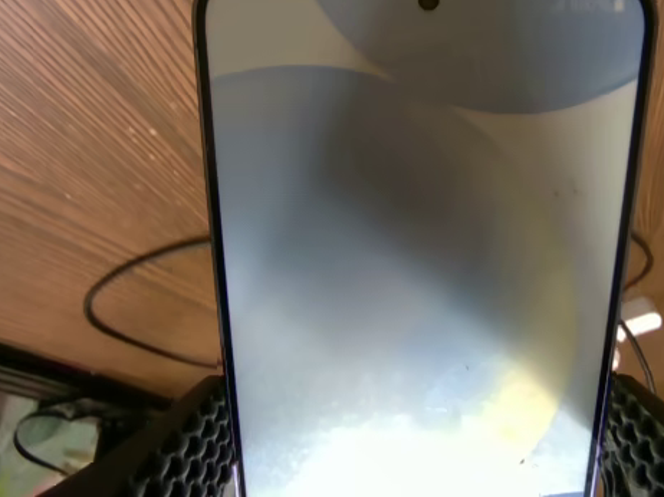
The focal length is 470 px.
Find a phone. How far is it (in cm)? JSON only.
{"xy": [421, 107], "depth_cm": 6.5}
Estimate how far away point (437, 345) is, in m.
0.083
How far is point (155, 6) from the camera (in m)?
0.195
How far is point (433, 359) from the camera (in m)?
0.084
